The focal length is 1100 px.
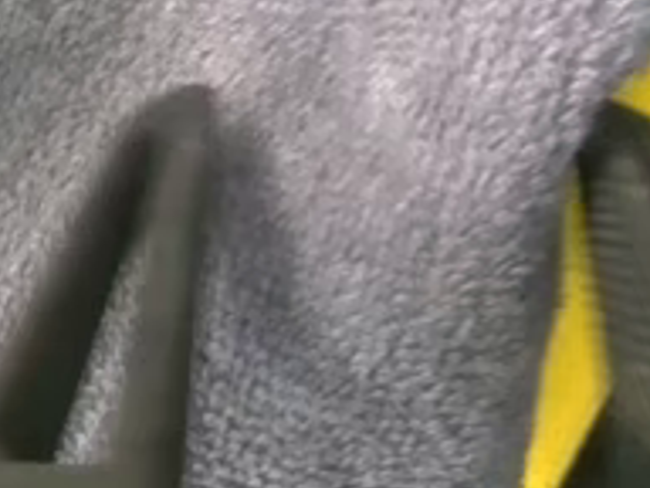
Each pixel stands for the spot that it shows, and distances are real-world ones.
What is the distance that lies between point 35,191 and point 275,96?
0.03 metres

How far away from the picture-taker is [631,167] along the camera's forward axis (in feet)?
0.36

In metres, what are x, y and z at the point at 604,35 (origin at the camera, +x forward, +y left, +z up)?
(0.113, -0.029, 0.022)

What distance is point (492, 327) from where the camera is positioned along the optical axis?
0.422 ft

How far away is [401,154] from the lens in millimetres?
122

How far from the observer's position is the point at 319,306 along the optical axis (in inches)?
5.10

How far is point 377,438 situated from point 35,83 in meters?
0.06

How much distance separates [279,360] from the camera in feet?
0.44

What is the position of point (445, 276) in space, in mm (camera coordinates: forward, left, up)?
(122, -13, -3)

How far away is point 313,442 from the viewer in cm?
13.6

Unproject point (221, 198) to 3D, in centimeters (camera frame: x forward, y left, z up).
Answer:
(12.9, 1.2, 0.5)

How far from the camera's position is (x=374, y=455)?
13.5 centimetres

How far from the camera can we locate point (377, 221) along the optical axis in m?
0.12

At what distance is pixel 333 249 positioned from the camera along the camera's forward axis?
0.13 meters
